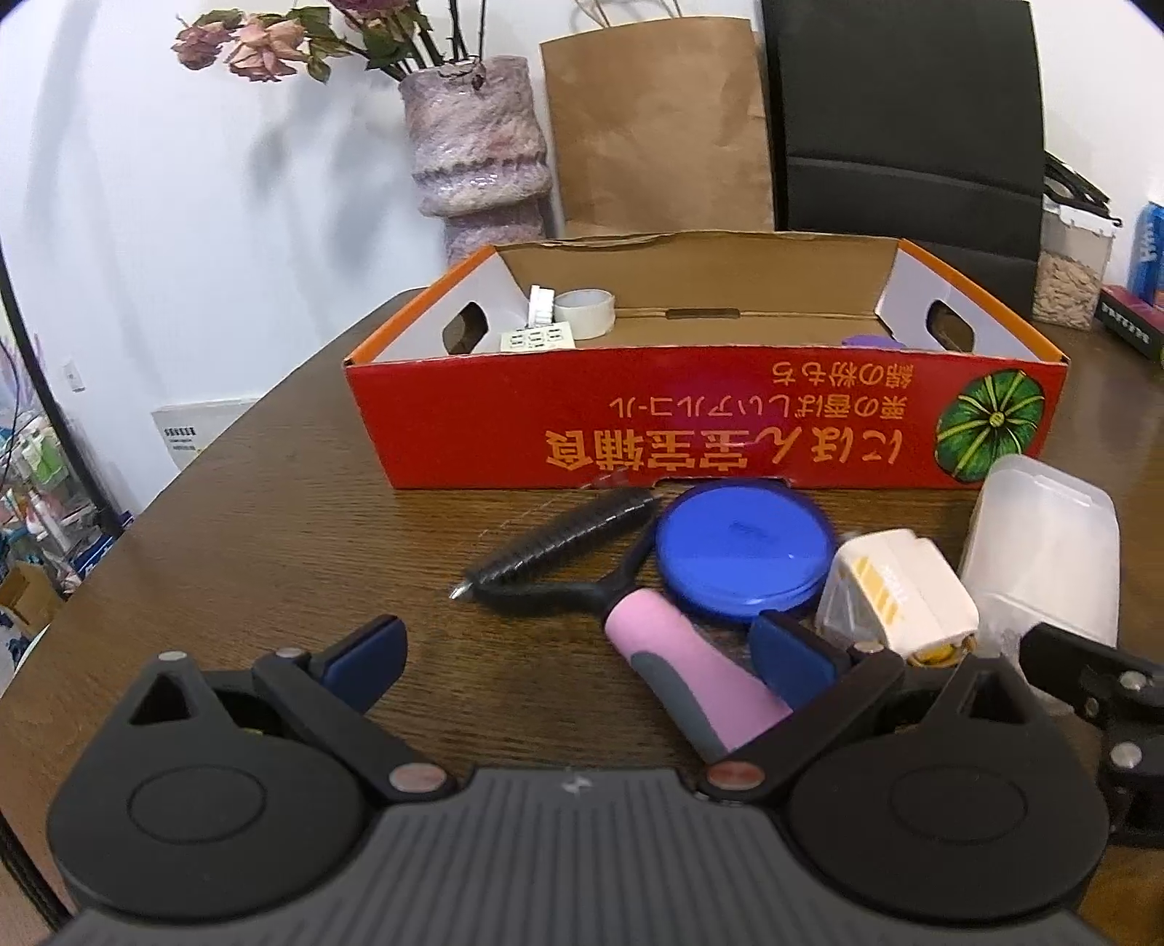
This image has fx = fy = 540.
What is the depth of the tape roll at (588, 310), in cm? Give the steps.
True size ≈ 4.5 cm
Opposite edges: (553, 315), (614, 312)
Size in pixels = √((614 - 553)² + (315 - 312)²) = 61 px
Distance from the camera = focal length · true size / size in pixels = 540 · 4.5 / 61 = 39.8 cm
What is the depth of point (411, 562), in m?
0.221
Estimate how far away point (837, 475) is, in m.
0.217
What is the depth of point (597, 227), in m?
0.487
